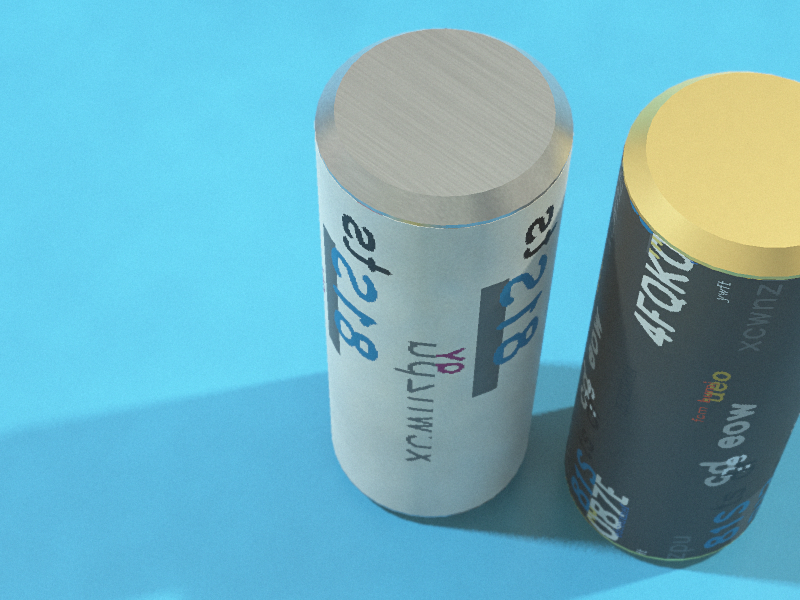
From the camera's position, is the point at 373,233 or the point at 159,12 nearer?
the point at 373,233

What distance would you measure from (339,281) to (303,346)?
10.5cm

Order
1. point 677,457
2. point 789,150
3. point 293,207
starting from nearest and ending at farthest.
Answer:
point 789,150
point 677,457
point 293,207

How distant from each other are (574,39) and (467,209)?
222 mm

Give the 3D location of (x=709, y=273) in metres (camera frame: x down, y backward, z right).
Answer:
(-0.005, -0.304, 0.060)

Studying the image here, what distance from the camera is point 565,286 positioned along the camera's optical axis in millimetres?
458

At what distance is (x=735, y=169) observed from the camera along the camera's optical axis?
0.31m

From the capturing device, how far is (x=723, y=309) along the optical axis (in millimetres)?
311

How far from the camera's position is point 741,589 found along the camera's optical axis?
40.5 cm

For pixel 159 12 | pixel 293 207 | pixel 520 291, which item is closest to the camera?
pixel 520 291

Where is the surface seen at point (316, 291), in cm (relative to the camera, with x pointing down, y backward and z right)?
(-0.2, -45.6, -2.4)

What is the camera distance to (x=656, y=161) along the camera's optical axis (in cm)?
31.2

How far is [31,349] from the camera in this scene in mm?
444

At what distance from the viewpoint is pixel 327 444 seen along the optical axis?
428 mm

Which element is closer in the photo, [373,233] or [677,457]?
[373,233]

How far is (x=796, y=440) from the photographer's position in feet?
1.41

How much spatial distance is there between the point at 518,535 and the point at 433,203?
0.445ft

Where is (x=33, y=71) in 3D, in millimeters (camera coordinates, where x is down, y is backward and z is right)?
(-73, -504, -117)

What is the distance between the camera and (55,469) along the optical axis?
423mm

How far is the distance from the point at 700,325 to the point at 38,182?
23.8 centimetres

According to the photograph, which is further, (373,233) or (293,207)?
(293,207)

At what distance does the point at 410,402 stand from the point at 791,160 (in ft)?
0.34

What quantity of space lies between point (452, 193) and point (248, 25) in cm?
22.9
